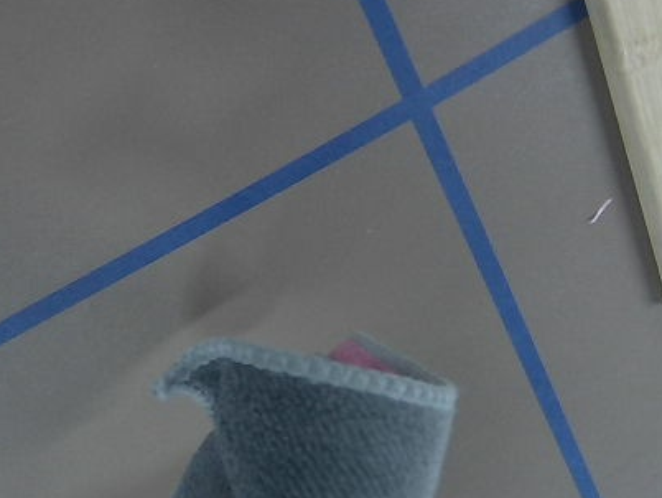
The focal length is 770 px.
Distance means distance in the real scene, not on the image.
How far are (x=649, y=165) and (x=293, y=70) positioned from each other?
170mm

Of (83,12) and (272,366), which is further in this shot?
(83,12)

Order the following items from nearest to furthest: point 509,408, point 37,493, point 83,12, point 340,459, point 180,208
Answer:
1. point 340,459
2. point 83,12
3. point 180,208
4. point 37,493
5. point 509,408

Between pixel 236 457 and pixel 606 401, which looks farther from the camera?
pixel 606 401

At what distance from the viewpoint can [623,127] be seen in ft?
1.195

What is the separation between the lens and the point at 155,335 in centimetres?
35.8

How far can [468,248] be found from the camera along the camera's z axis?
1.236 ft

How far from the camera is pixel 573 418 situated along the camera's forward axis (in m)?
0.432

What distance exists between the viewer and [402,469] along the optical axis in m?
0.136

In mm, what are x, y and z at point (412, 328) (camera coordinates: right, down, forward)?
(41, 40, 388)

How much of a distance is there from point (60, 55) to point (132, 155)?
49 millimetres

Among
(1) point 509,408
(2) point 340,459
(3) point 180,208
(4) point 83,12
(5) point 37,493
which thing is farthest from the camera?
(1) point 509,408

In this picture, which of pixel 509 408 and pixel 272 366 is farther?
pixel 509 408

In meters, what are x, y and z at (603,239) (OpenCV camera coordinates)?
(0.135, -0.004, 0.392)

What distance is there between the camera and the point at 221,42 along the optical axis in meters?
0.314

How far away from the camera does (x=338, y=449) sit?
5.23 inches

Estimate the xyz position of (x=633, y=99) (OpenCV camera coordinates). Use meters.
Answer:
(0.132, -0.065, 0.348)

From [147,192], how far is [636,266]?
0.248 metres

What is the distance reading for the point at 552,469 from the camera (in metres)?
0.444

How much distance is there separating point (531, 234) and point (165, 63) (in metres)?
0.192

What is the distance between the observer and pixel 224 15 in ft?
1.019

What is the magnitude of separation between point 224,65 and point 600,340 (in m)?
0.244

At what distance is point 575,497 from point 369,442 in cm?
36.8
